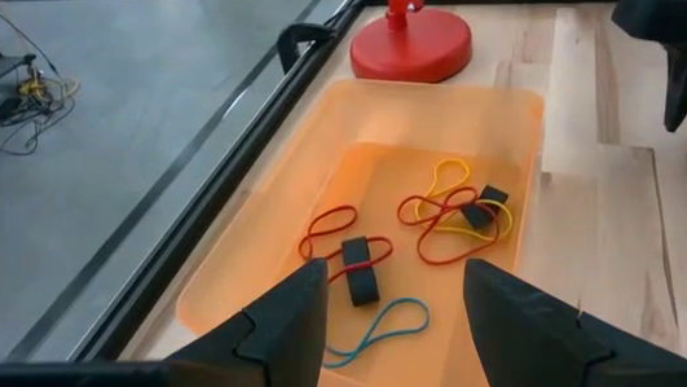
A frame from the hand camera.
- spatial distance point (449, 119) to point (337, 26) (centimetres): 27.3
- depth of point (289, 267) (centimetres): 33.4
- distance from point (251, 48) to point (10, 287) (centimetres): 171.7
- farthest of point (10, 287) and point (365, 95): point (10, 287)
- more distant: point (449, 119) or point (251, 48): point (251, 48)
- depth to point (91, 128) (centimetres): 228.4
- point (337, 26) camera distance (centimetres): 56.9
